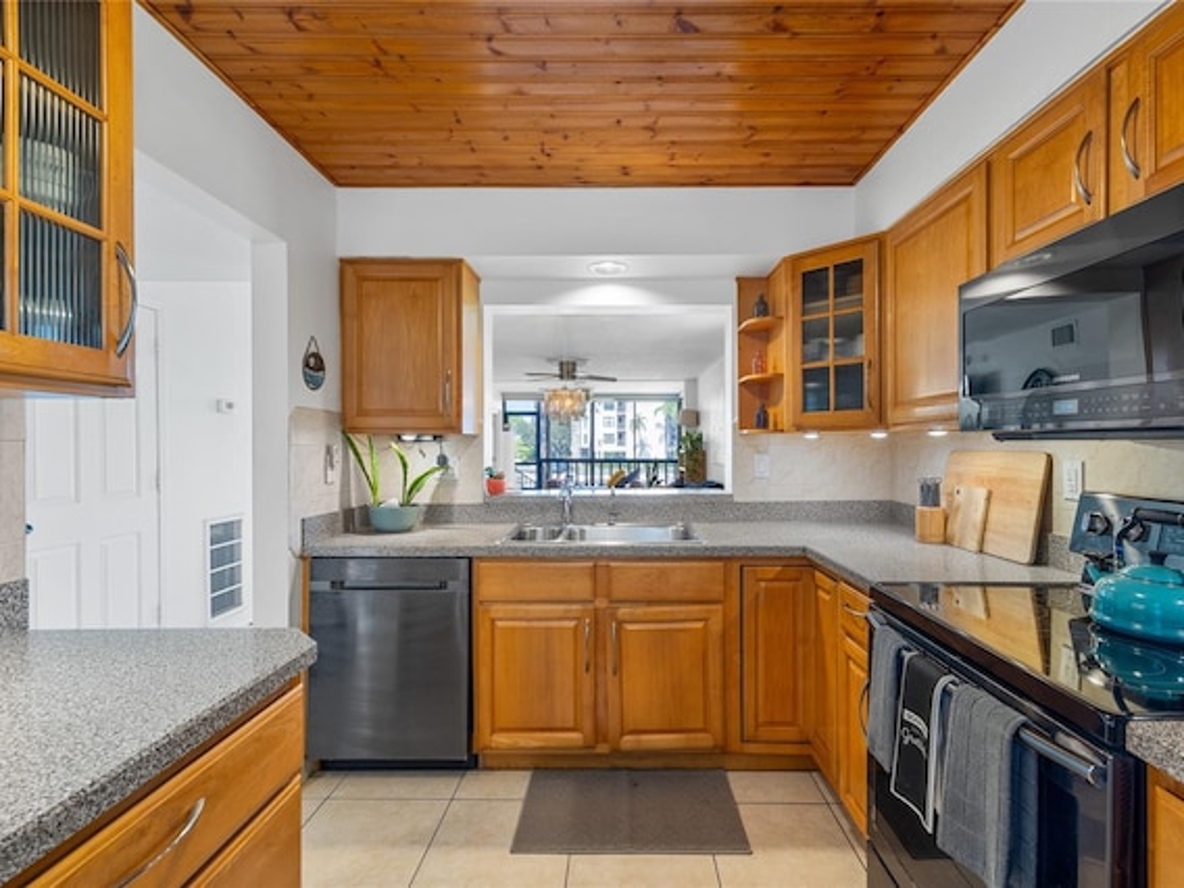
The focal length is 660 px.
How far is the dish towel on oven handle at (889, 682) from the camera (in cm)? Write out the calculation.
Edges: (890, 622), (885, 770)
True size ≈ 35.6 cm
Size in the image = √((890 - 885)² + (770 - 622)²) = 148 px
Depth = focal length × true size / size in the image = 660 × 35.6 / 148 = 158.8 cm
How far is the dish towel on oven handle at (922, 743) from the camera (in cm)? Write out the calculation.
Edges: (930, 656), (913, 812)
True size ≈ 33.1 cm
Size in the image = √((930 - 913)² + (812 - 656)²) = 157 px
Depth = focal length × true size / size in the image = 660 × 33.1 / 157 = 139.1 cm
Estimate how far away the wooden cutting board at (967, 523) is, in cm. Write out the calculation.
Edges: (973, 486), (963, 550)
True size ≈ 22.5 cm
Size in the image = √((973 - 963)² + (550 - 486)²) = 65 px
Depth = focal length × true size / size in the image = 660 × 22.5 / 65 = 228.5 cm
